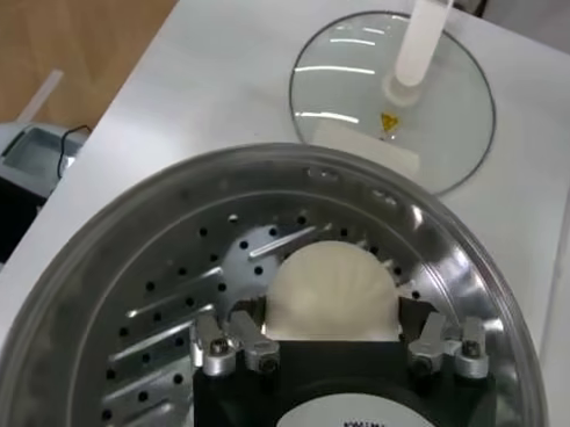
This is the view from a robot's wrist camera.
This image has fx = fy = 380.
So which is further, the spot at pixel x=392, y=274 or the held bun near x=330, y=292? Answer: spot at pixel x=392, y=274
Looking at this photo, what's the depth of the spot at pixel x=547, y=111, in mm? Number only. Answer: 516
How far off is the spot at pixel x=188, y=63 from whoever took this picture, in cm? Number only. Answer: 52.7
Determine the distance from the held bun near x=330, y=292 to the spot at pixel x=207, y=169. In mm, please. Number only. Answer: 108
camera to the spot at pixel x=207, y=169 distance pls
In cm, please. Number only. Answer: 24.5
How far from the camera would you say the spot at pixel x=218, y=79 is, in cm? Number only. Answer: 51.9
